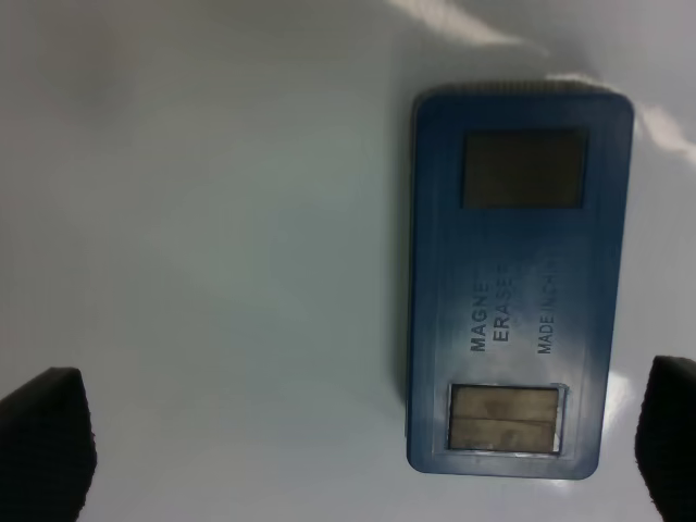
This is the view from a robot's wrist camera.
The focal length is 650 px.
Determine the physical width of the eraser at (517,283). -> About 54 millimeters
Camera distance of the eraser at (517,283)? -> About 177 millimeters
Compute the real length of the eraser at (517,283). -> About 112 millimeters
